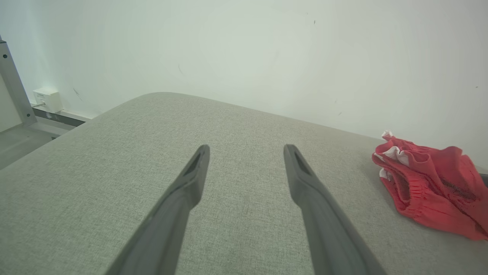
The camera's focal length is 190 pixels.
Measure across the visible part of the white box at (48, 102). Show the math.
Physical span: about 11.4 cm
Edge pixels: (44, 87), (51, 112)
Apparent span = sqrt((51 - 44)^2 + (112 - 87)^2) = 26 px
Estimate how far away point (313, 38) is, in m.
0.556
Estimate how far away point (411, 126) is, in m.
0.643
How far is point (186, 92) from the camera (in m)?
0.694
